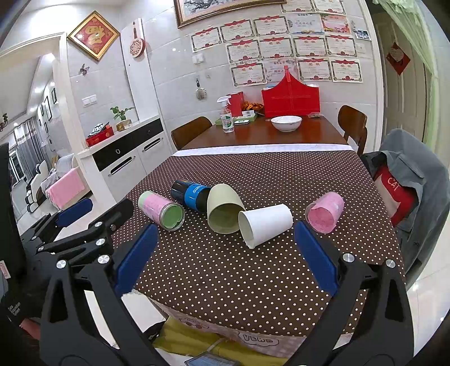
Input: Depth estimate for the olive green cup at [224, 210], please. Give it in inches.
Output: 14.9
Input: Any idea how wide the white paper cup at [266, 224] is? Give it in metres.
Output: 0.060
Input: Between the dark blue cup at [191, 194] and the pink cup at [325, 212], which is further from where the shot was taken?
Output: dark blue cup
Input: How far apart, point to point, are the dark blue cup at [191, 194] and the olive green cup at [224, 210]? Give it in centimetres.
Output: 8.7
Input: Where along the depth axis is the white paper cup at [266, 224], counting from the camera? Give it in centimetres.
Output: 28.3
